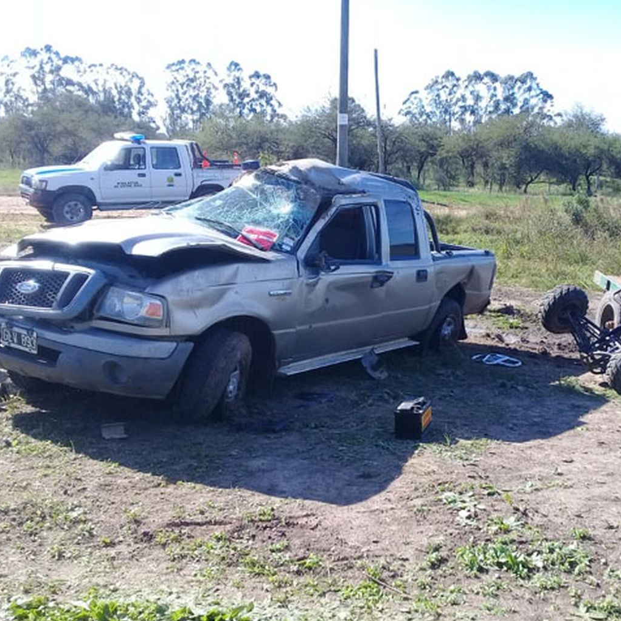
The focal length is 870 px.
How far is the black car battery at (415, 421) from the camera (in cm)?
608.2
